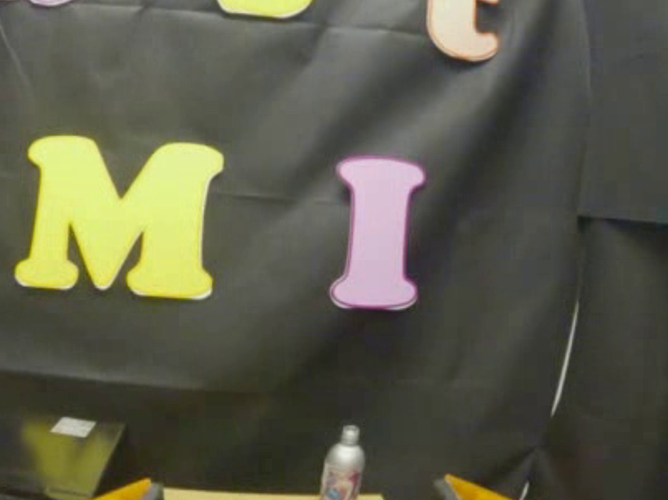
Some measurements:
(1) Please tell me the depth of the spot at pixel [597, 211] as seen from the camera. Round it. Answer in a sentence.
Solution: It's 106 cm away.
(2) Work out how far the spot at pixel [116, 361] is from the spot at pixel [191, 129]. Round it. Answer in a sentence.
Solution: It's about 50 cm.
(3) Depth estimate for the spot at pixel [455, 179], please. Round it. Answer in a sentence.
Solution: It's about 104 cm away.
(4) Range to the spot at pixel [352, 307]? Round it. Tell me briefly.
Solution: Maybe 98 cm.
(5) What's the depth to the spot at pixel [186, 383]? Round it. Answer in a sentence.
Solution: The spot at pixel [186, 383] sits about 90 cm away.
(6) Does the spot at pixel [116, 361] sit beyond the 200 cm mark from the camera? Answer yes or no.
Solution: no
(7) Looking at this photo, what's the depth of the spot at pixel [330, 174]? Round it. Tell me briefly.
Solution: Depth: 100 cm.
(8) Taking depth into account, what's the distance between the spot at pixel [330, 174] and the spot at pixel [352, 307]? Round it. Tell me briefly.
Solution: Straight line: 28 cm.
